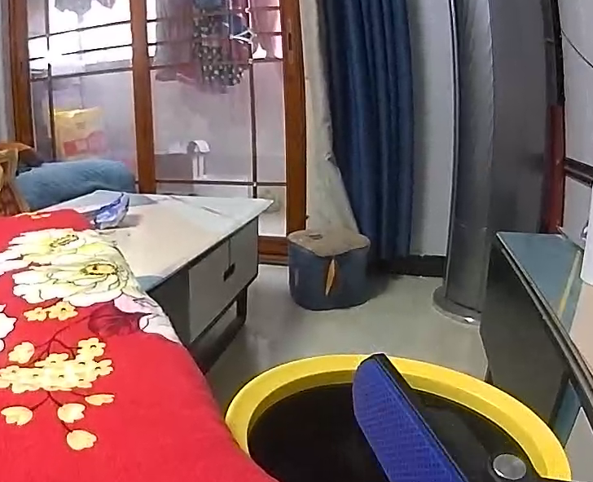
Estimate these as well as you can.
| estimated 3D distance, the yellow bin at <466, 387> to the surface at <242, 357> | 115 centimeters |
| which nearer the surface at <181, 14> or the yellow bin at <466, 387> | the yellow bin at <466, 387> |
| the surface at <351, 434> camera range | 45 centimeters |
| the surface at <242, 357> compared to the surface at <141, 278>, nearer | the surface at <141, 278> |
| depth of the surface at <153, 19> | 239 centimeters |
